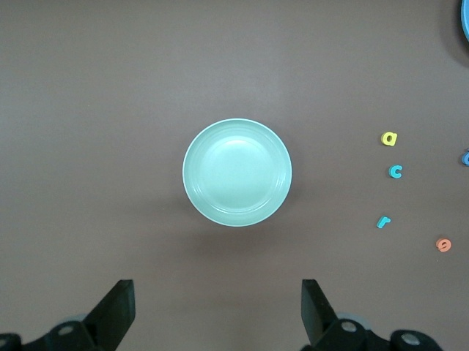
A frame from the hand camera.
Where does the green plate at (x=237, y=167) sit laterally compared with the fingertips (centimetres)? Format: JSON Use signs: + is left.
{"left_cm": -1.0}

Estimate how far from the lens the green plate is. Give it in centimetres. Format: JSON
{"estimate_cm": 52.9}

